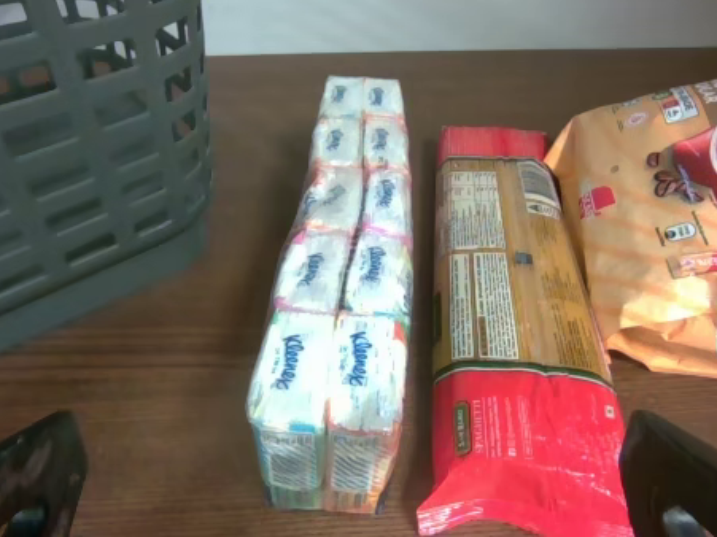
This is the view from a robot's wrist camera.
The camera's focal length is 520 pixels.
Which direction and how far sideways to align the fingertips with the brown sugar bag @ column 714, row 170? (Unit: cm) 19.5 centimetres right
Forward distance along the tool axis, fingertips to the brown sugar bag @ column 714, row 170? (Unit: cm) approximately 20.3 centimetres
